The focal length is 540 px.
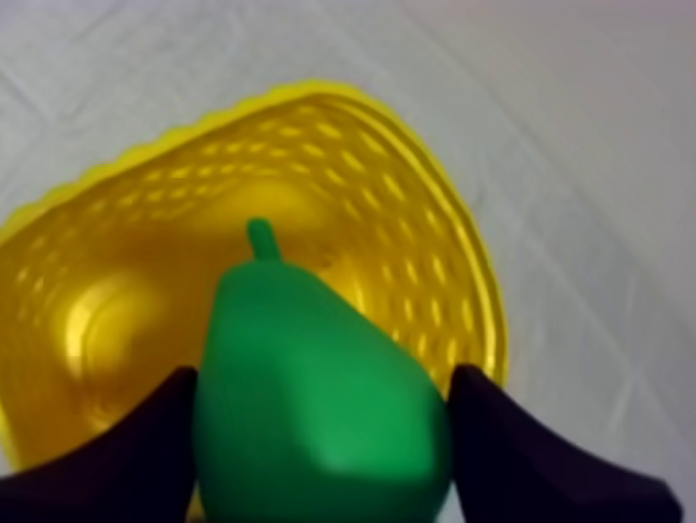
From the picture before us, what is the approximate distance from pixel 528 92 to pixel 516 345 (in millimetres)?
184

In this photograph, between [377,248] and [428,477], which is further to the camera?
[377,248]

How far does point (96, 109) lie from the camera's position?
0.274 metres

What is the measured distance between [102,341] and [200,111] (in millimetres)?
141

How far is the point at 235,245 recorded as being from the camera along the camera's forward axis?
0.296m

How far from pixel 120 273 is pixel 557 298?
30.1 centimetres

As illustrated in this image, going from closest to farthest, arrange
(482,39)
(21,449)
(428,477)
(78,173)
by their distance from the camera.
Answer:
(428,477) → (21,449) → (78,173) → (482,39)

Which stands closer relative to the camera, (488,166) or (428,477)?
(428,477)

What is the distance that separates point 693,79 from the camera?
0.277 meters

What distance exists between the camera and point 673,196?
0.356 metres

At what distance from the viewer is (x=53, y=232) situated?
198 millimetres

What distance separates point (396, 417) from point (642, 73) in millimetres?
307

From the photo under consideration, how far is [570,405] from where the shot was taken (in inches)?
14.80

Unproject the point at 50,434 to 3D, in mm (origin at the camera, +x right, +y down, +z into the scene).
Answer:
(-127, 74, 198)

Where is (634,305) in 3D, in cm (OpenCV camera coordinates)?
(24.5, 3.7, 41.6)

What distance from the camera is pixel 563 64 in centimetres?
33.3

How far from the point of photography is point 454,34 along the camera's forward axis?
0.366 m
